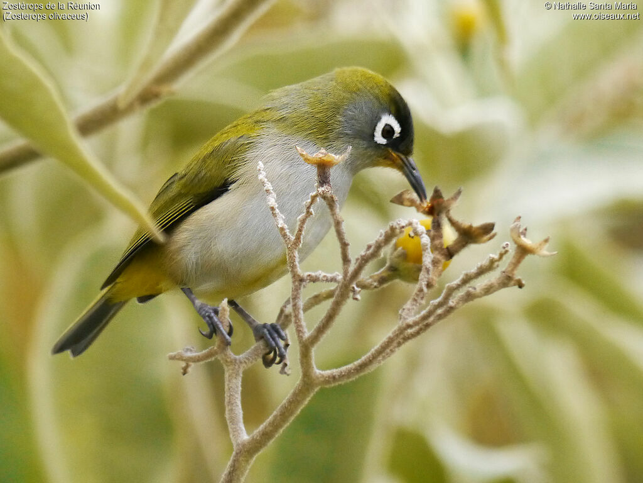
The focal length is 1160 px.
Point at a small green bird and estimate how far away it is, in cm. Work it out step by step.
Pixel: (240, 209)
Opposite edges: (52, 351), (392, 85)
Size in the image = sqrt((392 - 52)^2 + (351 - 85)^2) = 432 px
Physical size: about 10.6 cm
Depth = focal length * physical size / size in the image = 1160 * 10.6 / 432 = 28.5 cm
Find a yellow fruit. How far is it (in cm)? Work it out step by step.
Pixel: (416, 245)
Opposite edges: (395, 248), (454, 234)
Size in the image = sqrt((454 - 395)^2 + (248 - 234)^2) = 61 px
Physical size: about 1.3 cm
Depth = focal length * physical size / size in the image = 1160 * 1.3 / 61 = 24.7 cm
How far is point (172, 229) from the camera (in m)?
0.288
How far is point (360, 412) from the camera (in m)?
0.344
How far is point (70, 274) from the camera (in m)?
0.343
